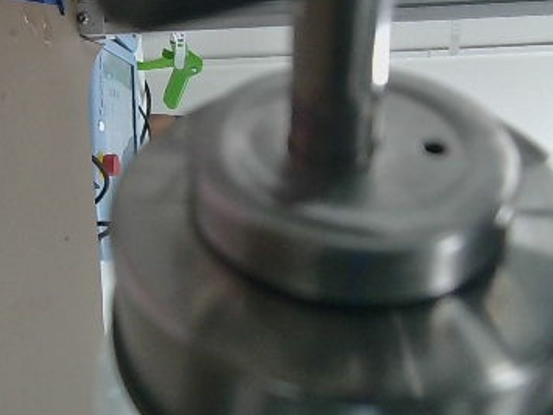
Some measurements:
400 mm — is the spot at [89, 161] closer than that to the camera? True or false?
False.
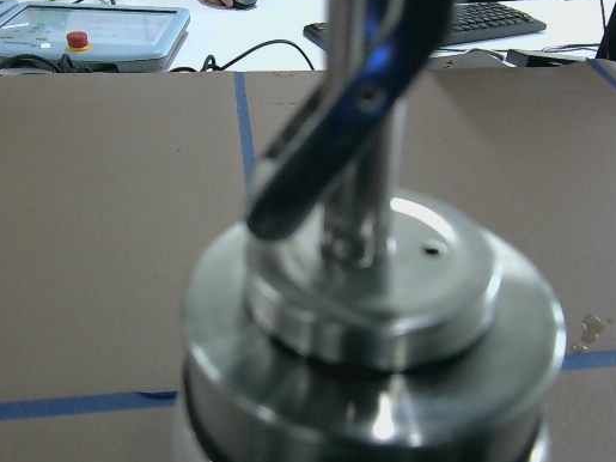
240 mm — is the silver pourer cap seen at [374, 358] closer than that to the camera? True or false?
True.
